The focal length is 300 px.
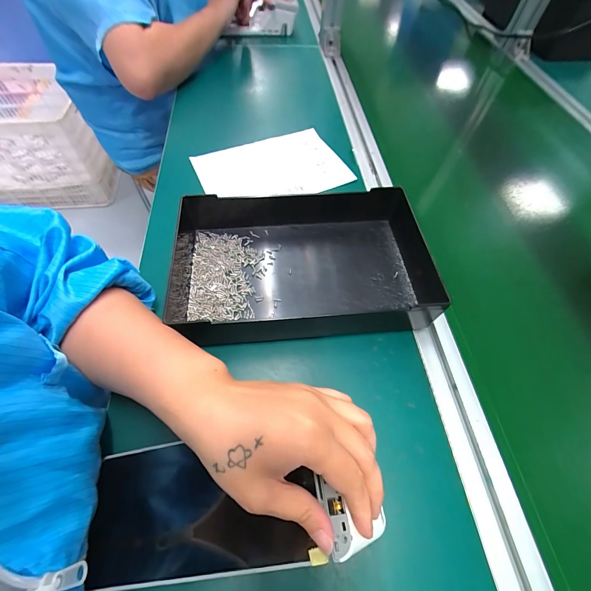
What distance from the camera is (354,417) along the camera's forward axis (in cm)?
18.9

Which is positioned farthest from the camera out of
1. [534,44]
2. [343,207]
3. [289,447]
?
[534,44]

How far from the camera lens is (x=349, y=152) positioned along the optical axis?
1.649ft

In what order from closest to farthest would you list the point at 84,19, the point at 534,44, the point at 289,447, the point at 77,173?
the point at 289,447
the point at 84,19
the point at 534,44
the point at 77,173

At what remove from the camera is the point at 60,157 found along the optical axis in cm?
120.5

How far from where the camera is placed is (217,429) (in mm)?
169

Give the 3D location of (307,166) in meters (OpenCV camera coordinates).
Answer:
(0.019, -0.210, 0.487)

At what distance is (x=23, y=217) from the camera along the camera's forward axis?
264 millimetres

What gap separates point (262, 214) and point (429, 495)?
327mm

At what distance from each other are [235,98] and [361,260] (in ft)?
1.532

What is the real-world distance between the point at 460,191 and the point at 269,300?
3.406 feet

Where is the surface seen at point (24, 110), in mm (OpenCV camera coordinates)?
(-1223, -836, 1356)

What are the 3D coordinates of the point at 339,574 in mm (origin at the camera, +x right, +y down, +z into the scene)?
(31, 198, 213)

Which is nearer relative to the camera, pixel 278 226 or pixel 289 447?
pixel 289 447

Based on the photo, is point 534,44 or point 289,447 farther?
point 534,44

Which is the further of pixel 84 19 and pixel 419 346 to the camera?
pixel 84 19

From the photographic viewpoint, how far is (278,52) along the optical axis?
2.336 feet

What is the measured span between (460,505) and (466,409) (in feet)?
0.269

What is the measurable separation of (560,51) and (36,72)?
1.819 metres

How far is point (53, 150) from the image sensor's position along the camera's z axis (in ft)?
3.867

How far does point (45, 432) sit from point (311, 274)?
0.259m

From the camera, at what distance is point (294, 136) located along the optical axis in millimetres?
504

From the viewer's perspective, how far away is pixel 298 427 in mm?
159
